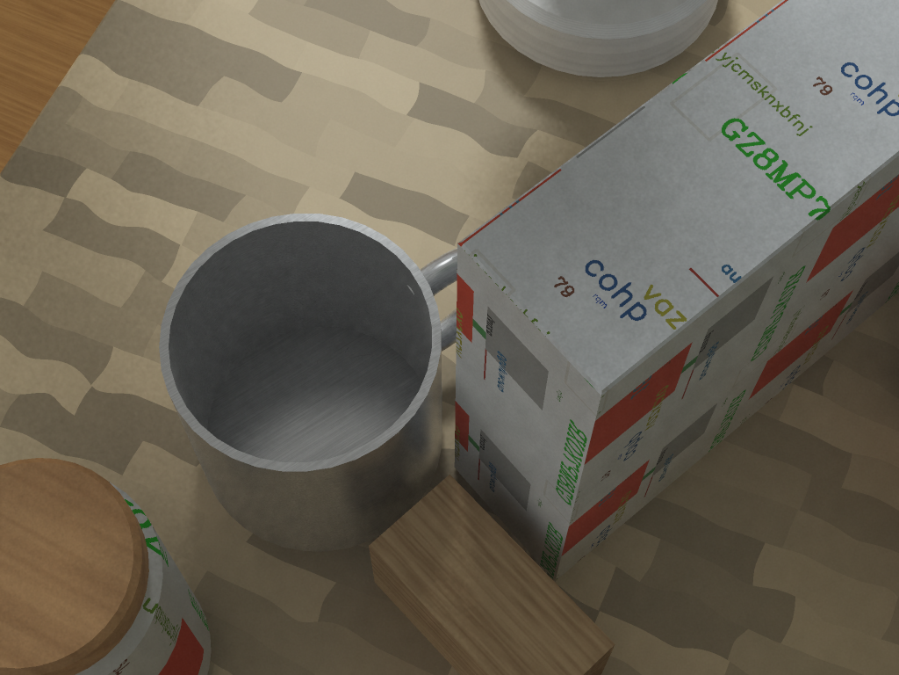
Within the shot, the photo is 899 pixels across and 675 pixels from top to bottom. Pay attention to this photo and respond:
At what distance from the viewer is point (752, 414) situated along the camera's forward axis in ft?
1.886

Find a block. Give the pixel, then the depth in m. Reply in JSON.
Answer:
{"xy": [482, 592], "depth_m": 0.501}

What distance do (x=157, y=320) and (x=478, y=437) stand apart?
0.153 m

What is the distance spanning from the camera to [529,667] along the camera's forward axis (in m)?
0.491

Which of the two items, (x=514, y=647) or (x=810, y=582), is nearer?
(x=514, y=647)

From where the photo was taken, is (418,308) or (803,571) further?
(803,571)

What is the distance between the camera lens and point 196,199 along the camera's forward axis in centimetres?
61.3

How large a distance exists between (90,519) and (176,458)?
0.140m

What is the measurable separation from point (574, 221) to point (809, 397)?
0.691 ft

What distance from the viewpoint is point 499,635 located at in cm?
49.5

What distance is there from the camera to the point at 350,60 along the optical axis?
2.100 ft

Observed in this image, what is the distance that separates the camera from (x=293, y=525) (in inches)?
20.71

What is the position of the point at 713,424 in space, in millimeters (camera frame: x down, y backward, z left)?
(30, -532, -92)

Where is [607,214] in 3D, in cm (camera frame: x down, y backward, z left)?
(-3.3, -40.4, -4.2)

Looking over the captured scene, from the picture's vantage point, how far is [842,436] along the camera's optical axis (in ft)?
1.880

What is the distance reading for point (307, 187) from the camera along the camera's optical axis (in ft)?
2.019

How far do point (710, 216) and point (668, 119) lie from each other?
0.031 m

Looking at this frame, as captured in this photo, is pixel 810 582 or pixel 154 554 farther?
pixel 810 582
